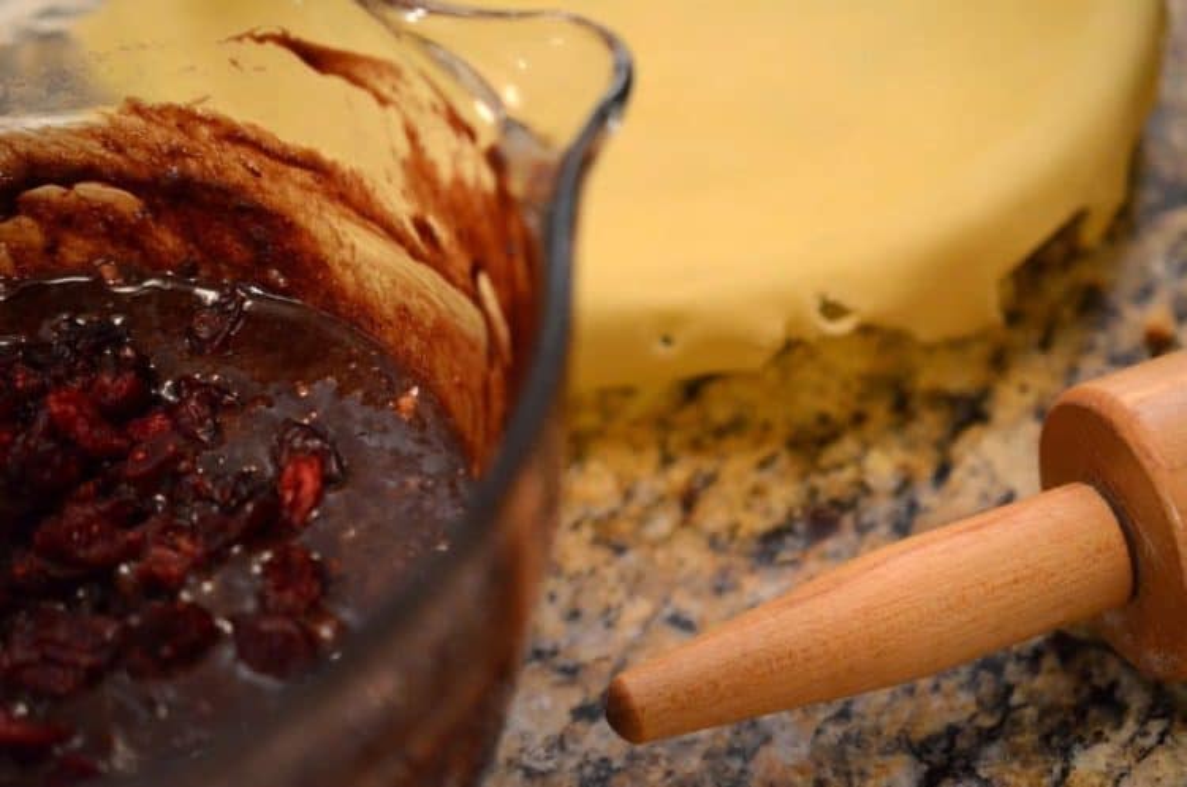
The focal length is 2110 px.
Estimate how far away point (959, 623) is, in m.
0.315
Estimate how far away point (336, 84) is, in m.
0.325
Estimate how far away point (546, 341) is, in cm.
25.0
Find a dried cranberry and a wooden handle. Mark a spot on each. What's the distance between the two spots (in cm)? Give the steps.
Dried cranberry: at (87, 536), depth: about 29.6 cm
Wooden handle: at (891, 616), depth: about 31.3 cm
Difference across the image: about 11.6 cm
Depth difference = 31.3 - 29.6 = 1.7 cm
Distance = sqrt(difference across the image^2 + depth difference^2) = sqrt(11.6^2 + 1.7^2) = 11.7 cm
